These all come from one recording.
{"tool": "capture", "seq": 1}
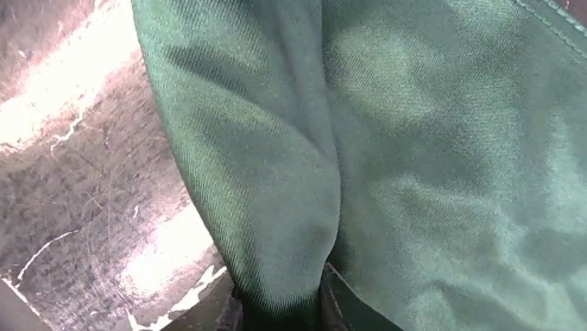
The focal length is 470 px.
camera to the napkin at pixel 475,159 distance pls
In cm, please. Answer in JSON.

{"answer_cm": 14.3}

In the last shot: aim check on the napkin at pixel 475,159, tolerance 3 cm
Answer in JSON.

{"answer": false}

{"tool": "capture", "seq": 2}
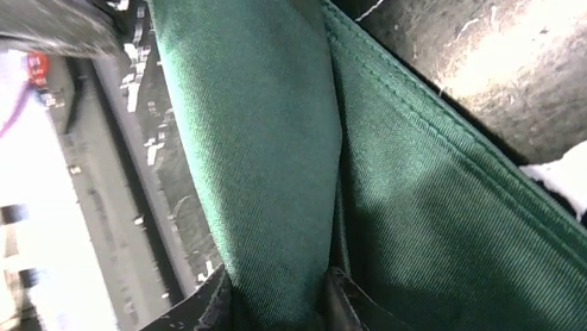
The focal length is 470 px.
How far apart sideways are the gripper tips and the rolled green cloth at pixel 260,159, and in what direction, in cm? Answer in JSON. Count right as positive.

{"right_cm": -0.5}

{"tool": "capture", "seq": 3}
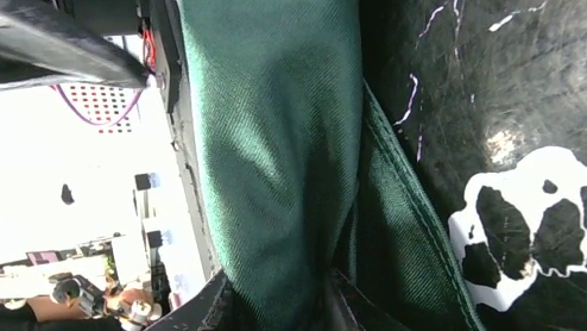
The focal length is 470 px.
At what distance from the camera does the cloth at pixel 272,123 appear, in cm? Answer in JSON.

{"answer_cm": 11.6}

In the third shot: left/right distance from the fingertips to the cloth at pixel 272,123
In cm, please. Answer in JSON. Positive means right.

{"right_cm": -0.2}

